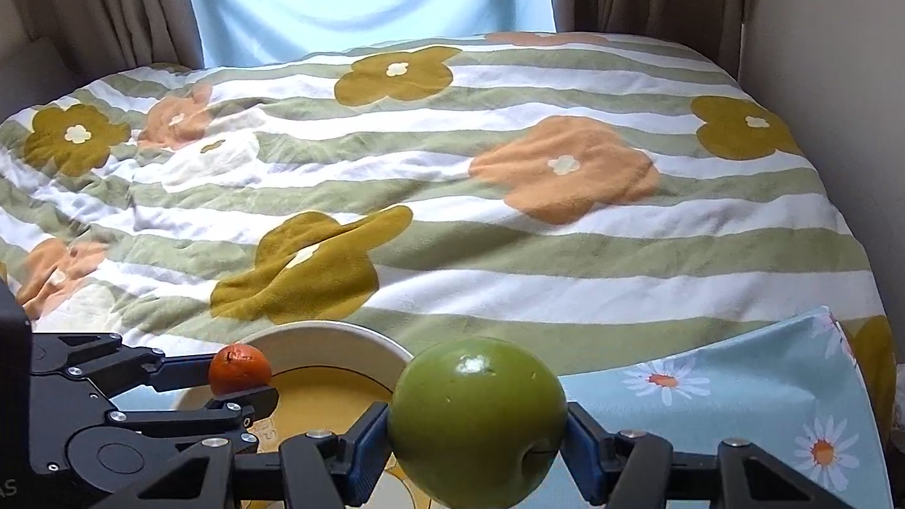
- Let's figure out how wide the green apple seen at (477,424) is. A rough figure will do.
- Roughly 2 inches.
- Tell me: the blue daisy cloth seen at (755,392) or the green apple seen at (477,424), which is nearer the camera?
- The green apple.
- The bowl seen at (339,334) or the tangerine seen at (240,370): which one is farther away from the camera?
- The bowl.
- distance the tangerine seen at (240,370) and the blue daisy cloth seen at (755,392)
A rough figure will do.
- Roughly 13 inches.
